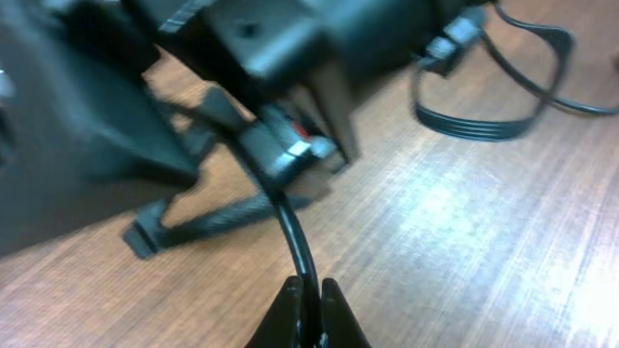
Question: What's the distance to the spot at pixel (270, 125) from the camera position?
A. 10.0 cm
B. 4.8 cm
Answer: A. 10.0 cm

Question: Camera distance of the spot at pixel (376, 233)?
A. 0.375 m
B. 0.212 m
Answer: B. 0.212 m

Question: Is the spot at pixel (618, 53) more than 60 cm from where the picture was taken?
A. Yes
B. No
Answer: B. No

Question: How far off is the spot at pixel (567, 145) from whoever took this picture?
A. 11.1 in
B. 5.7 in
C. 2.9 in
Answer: A. 11.1 in

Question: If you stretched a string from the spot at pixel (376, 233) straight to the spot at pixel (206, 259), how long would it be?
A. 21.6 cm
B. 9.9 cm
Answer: B. 9.9 cm

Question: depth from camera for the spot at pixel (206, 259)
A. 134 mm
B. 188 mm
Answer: B. 188 mm

